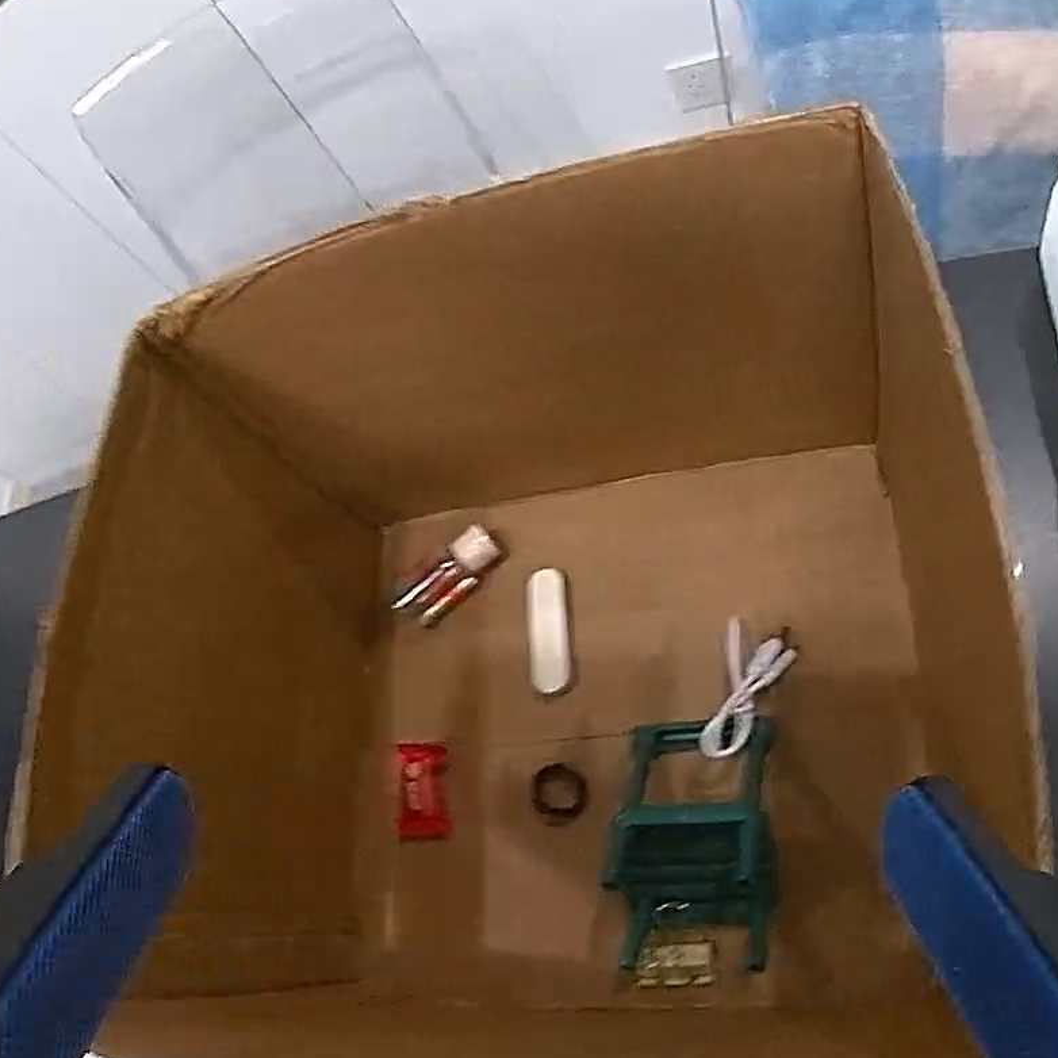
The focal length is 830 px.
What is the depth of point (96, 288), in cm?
116.1
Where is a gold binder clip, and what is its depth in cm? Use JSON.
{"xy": [677, 961], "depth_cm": 29.7}
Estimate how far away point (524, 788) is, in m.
0.348
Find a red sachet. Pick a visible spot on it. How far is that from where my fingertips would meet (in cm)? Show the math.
Where the fingertips would meet: at (536, 782), depth ≈ 12.9 cm
Red sachet: at (424, 793), depth ≈ 35.2 cm
Forward = object depth − fingertip depth = 35.2 − 12.9 = 22.3 cm
Right of the fingertips ≈ -4.7 cm
Down from the fingertips ≈ 6.9 cm
Total distance = √(forward² + right² + down²) = √(22.3² + (-4.7)² + 6.9²) = 23.8 cm
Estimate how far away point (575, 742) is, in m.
0.346
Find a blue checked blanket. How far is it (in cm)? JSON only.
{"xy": [991, 46], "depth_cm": 35.5}
